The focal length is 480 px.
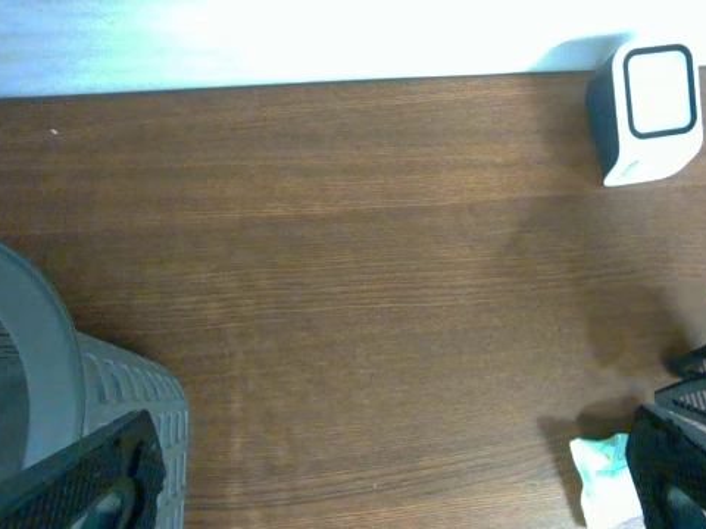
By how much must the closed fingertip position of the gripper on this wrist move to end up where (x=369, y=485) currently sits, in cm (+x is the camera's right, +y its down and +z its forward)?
(0.8, 16.7, 33.6)

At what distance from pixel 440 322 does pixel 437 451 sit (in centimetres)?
12.0

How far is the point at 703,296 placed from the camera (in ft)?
1.51

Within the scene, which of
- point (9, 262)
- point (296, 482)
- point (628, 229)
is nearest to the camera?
point (9, 262)

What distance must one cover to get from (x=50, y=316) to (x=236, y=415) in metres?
0.28

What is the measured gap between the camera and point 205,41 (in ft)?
1.52

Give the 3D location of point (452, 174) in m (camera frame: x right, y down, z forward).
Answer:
(0.105, -0.095, 0.497)

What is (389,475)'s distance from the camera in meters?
0.43

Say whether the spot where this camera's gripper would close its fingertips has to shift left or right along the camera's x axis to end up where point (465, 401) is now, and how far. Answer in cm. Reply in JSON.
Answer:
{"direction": "right", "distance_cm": 9.9}

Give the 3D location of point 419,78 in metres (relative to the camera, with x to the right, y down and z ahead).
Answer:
(0.075, -0.205, 0.523)

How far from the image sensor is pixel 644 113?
1.409ft

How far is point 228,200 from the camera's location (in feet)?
1.63

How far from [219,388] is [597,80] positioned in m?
0.48

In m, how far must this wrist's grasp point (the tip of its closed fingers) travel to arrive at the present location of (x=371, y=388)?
0.37

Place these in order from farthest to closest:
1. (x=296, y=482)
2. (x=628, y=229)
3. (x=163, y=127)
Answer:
(x=163, y=127) → (x=628, y=229) → (x=296, y=482)

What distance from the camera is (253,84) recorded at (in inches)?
20.69

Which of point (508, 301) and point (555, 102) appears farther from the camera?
point (555, 102)

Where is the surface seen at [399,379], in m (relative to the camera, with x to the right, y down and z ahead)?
(0.045, 0.110, 0.452)

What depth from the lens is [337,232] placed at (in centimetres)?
48.6

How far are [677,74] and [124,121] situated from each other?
0.55 metres

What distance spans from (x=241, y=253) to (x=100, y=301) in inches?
5.45

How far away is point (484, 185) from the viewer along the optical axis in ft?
1.62

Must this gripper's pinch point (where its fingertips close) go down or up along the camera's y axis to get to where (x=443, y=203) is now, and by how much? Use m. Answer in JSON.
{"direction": "up", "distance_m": 0.097}

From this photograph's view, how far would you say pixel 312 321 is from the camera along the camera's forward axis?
1.530 ft

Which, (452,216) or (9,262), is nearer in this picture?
(9,262)

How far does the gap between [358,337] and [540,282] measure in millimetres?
192

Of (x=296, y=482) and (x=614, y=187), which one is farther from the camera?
(x=614, y=187)
